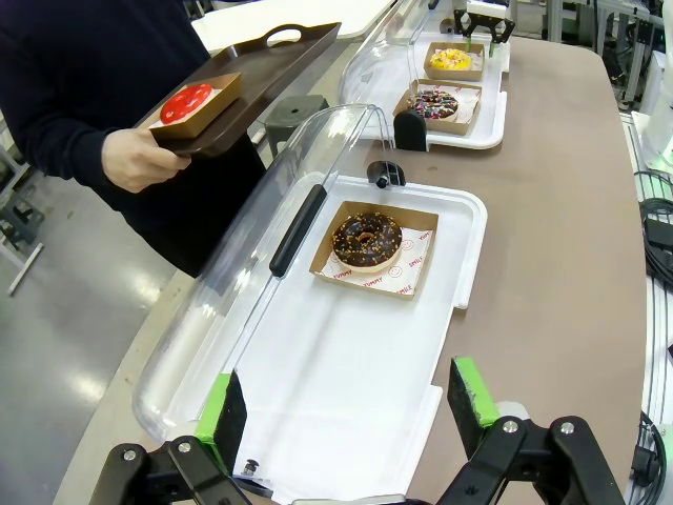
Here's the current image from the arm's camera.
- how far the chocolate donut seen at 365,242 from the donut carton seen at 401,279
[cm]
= 6.7
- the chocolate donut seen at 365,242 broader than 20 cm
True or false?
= False.
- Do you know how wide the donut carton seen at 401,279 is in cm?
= 14.7
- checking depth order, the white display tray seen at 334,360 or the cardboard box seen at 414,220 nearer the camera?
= white display tray
